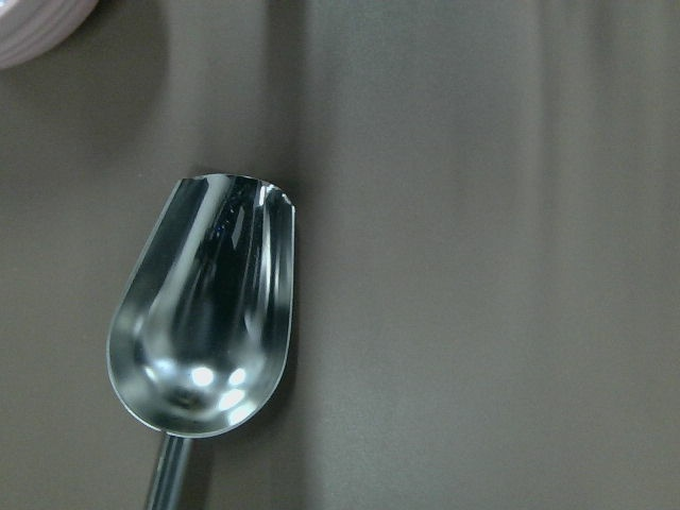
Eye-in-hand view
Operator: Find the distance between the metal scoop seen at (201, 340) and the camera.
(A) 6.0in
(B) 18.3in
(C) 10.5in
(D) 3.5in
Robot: C
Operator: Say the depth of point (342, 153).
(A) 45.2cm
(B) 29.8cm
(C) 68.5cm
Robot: B
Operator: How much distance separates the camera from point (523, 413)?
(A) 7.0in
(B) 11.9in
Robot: B
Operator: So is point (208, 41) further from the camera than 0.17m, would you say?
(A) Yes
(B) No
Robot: A
